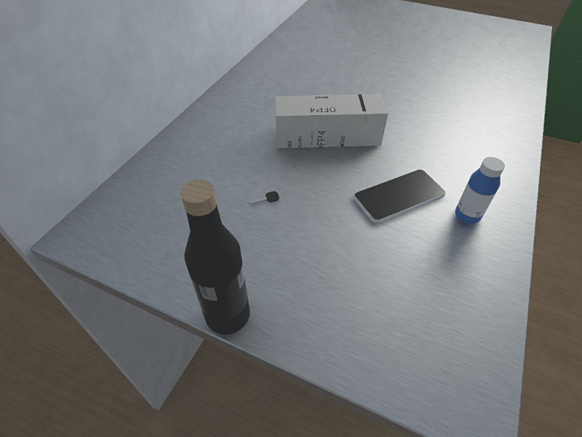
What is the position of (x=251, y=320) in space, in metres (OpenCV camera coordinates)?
(-0.052, 0.135, 0.524)

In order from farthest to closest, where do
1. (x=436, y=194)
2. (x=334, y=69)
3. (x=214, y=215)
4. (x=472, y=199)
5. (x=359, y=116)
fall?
(x=334, y=69)
(x=359, y=116)
(x=436, y=194)
(x=472, y=199)
(x=214, y=215)

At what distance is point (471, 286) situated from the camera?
1.835 feet

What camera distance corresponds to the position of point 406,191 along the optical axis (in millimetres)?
670

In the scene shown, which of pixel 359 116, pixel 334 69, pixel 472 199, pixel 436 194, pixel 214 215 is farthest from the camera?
pixel 334 69

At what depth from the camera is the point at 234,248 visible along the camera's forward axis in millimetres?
415

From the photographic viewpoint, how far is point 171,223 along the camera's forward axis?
2.080ft

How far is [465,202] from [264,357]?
0.384 m

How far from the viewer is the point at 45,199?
0.598 meters

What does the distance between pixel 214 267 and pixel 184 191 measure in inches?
3.54

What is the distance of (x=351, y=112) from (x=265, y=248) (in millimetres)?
299

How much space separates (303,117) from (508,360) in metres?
0.483

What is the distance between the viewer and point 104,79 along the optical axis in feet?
2.052

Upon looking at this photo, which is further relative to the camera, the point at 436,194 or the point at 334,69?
the point at 334,69

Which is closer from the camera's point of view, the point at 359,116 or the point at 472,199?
the point at 472,199

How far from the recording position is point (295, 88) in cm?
89.7

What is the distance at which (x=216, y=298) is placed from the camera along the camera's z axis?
441 mm

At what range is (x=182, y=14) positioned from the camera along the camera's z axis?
2.432ft

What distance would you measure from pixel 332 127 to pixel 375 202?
6.68 inches

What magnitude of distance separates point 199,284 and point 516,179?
0.587 m

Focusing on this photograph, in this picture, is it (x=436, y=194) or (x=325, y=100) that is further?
(x=325, y=100)

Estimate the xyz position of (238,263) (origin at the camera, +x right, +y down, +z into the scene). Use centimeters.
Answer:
(-5.6, 4.8, 42.4)

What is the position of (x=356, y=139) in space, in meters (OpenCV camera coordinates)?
(0.124, -0.149, 0.749)
